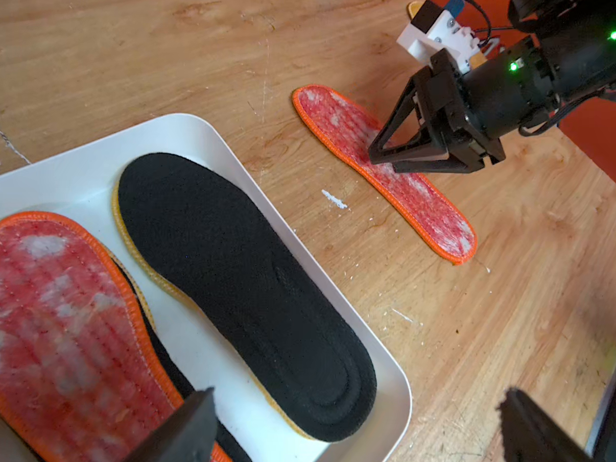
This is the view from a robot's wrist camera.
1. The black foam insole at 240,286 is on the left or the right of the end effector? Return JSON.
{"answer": "left"}
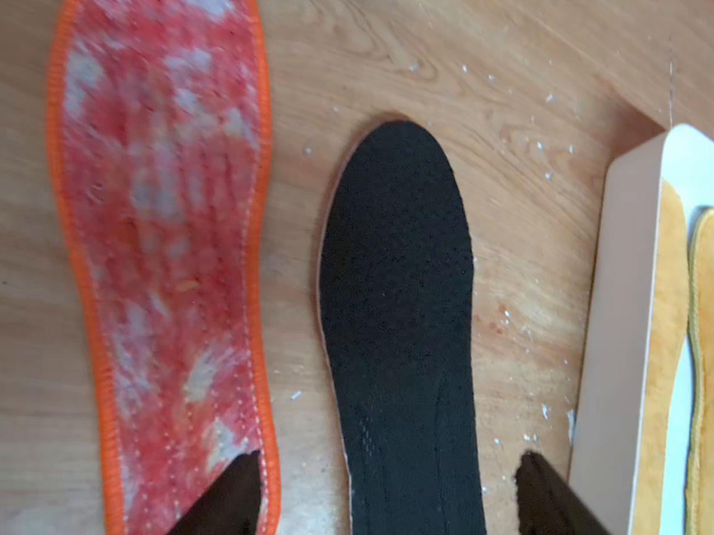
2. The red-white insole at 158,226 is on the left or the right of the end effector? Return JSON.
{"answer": "left"}
